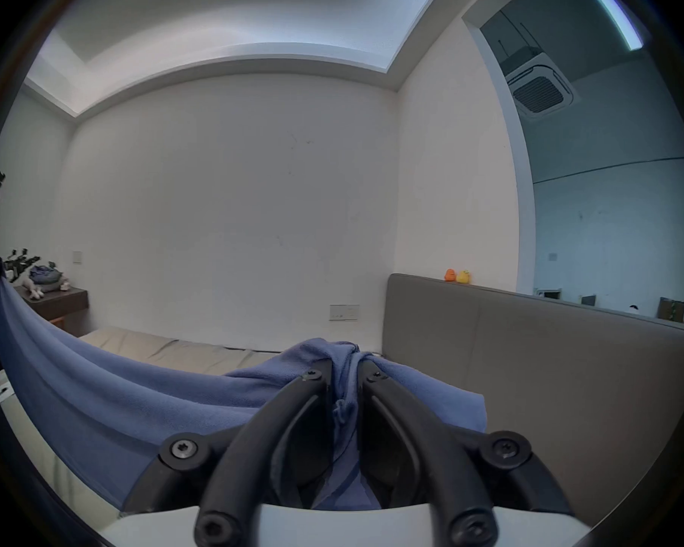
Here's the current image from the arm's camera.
Depth reading at the surface at (205, 214) in millimetres?

1036

What's the depth of the surface at (354, 311) in this frame in millimetres?

1246

Depth reading at the surface at (202, 328) in millimetres?

1075

Are the camera and the surface at (307, 330) separated by more than 800 mm? Return a boolean.

True

